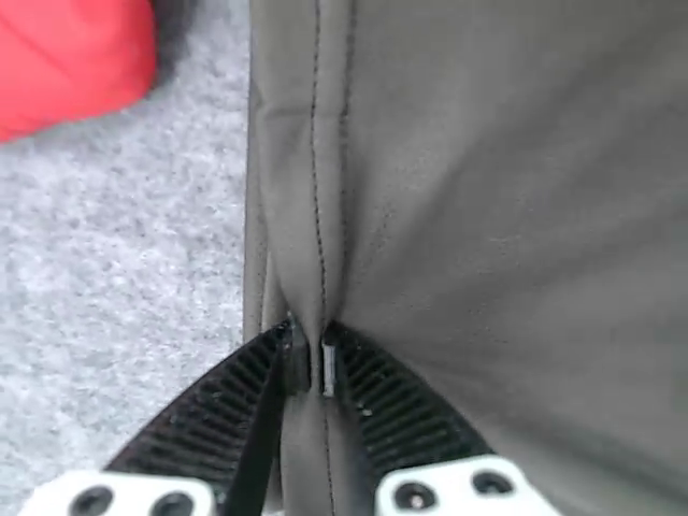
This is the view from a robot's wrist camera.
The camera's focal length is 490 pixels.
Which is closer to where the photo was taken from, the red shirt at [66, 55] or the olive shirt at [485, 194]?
The red shirt.
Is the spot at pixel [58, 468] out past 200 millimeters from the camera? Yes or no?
No.
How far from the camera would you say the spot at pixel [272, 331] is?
Approximately 117 millimeters.
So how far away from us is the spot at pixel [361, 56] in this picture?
Approximately 106 millimeters.
